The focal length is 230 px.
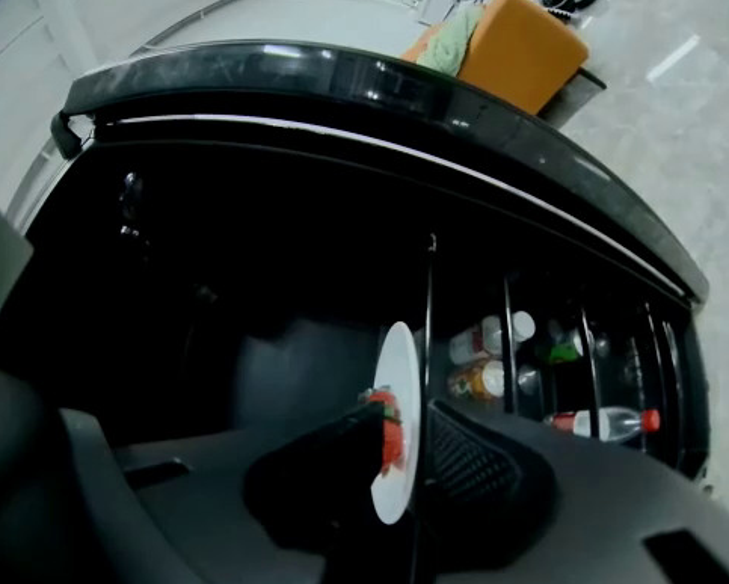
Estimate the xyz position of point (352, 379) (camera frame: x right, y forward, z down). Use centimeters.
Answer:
(-2.3, 37.8, 14.8)

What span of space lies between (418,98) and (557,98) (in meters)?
1.275

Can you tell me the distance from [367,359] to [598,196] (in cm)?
38.1

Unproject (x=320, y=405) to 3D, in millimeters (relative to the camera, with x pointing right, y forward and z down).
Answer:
(-76, 362, 186)

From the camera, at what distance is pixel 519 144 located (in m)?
0.110

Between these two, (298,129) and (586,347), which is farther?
(586,347)

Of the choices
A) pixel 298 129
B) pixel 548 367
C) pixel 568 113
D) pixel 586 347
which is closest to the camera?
pixel 298 129

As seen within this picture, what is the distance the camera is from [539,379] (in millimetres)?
382

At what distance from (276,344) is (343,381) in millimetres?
128

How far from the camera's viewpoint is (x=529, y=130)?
10.7 cm

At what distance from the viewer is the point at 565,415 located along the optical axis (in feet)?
0.965

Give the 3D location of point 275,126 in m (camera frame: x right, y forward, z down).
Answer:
(-0.065, 0.133, -0.111)

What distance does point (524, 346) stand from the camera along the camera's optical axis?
320 millimetres

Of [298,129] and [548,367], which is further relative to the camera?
[548,367]

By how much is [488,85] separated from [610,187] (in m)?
0.896

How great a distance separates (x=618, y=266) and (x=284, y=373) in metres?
0.490

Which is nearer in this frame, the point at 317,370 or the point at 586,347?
the point at 586,347

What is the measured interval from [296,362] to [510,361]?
0.331 m

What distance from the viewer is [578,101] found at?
0.514 meters

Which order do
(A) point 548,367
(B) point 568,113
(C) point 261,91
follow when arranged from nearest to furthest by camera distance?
1. (C) point 261,91
2. (A) point 548,367
3. (B) point 568,113

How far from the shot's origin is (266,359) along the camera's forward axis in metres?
0.377

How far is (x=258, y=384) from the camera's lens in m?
0.363

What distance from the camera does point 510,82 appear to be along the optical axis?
555mm
